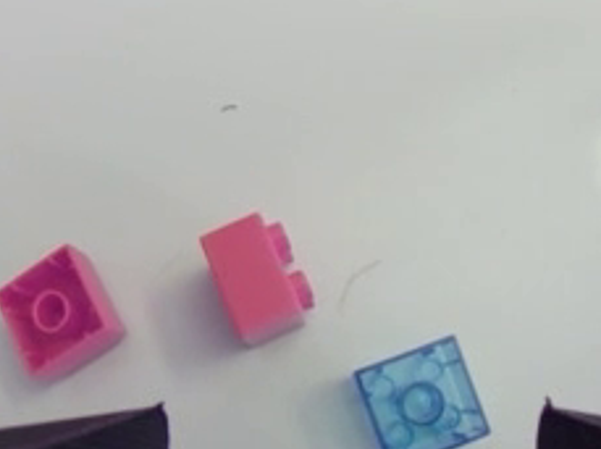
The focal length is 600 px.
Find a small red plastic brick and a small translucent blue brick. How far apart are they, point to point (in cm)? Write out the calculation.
Small red plastic brick: pixel (51, 300), depth: about 17.2 cm
Small translucent blue brick: pixel (413, 387), depth: about 16.8 cm
Offset across the image: about 11.5 cm
Depth offset = 17.2 - 16.8 = 0.4 cm
Distance = sqrt(offset across the image^2 + depth offset^2) = sqrt(11.5^2 + 0.4^2) = 11.5 cm
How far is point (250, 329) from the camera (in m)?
0.161
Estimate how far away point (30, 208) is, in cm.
19.8
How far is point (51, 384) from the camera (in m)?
0.185
